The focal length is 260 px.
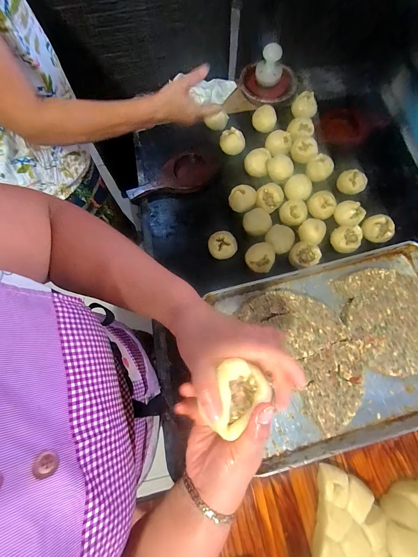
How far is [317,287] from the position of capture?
70.8cm

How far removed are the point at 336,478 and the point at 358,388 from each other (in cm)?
18.1

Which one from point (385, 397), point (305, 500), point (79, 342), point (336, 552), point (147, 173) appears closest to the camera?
point (79, 342)

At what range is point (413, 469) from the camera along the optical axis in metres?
0.554

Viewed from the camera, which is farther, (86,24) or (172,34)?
(172,34)

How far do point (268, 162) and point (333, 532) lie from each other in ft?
2.839

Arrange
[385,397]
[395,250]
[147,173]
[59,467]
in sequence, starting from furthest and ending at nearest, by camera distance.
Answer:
[147,173], [395,250], [385,397], [59,467]

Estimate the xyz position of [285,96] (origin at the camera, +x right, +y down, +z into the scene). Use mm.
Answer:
(256, -609, 861)

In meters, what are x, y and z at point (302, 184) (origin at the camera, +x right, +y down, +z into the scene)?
(0.269, -0.269, 0.739)

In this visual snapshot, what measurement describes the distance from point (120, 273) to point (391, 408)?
0.682 meters

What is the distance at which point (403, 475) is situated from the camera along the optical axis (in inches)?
21.83

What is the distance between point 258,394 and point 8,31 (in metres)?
0.642

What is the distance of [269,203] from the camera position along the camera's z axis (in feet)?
2.420

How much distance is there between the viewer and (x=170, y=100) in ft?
1.669

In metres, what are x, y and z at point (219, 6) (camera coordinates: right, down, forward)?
(0.033, -0.848, 0.803)

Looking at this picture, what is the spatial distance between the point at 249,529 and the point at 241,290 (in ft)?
1.615

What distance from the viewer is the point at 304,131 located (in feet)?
2.634

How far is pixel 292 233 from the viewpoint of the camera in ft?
2.216

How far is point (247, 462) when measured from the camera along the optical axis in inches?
9.96

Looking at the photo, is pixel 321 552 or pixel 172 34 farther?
pixel 172 34

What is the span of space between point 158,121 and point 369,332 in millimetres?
665

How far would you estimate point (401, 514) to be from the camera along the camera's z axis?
0.491 metres

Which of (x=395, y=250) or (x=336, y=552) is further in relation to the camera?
(x=395, y=250)
